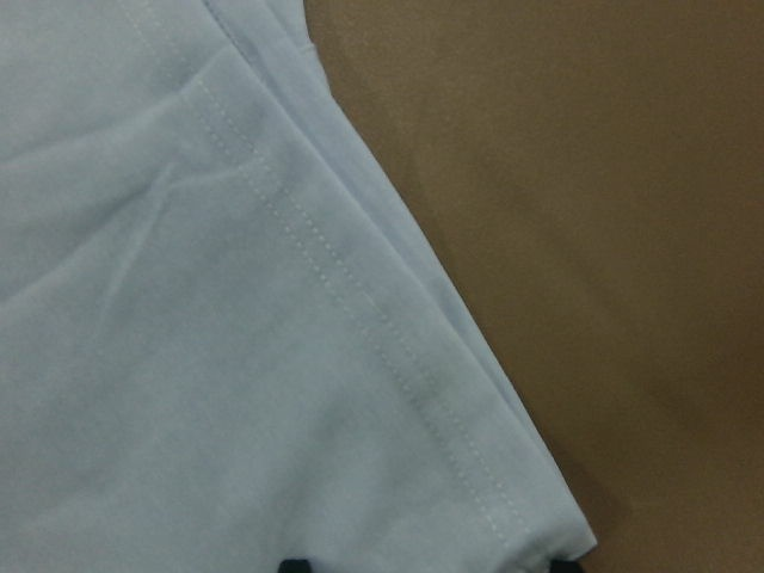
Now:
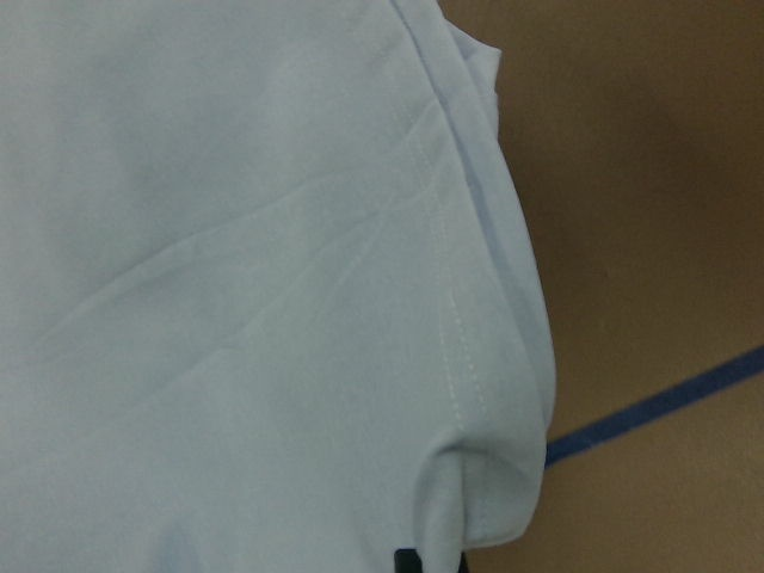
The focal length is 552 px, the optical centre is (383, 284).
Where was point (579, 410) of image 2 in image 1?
out of view
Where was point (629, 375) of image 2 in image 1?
out of view
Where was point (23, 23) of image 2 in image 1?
out of view
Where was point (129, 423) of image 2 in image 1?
out of view
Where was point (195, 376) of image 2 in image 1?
out of view
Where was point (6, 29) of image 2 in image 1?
out of view
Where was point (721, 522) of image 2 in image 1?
out of view
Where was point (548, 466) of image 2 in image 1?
out of view
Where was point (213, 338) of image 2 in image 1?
out of view
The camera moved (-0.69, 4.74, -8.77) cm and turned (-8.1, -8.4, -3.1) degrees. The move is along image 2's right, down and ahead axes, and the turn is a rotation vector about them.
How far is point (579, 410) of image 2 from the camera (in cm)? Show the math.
Match in image 1: out of view, so can't triangulate
Estimated depth ≈ 23.0 cm
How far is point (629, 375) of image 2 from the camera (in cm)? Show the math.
Match in image 1: out of view, so can't triangulate
Estimated depth ≈ 22.6 cm
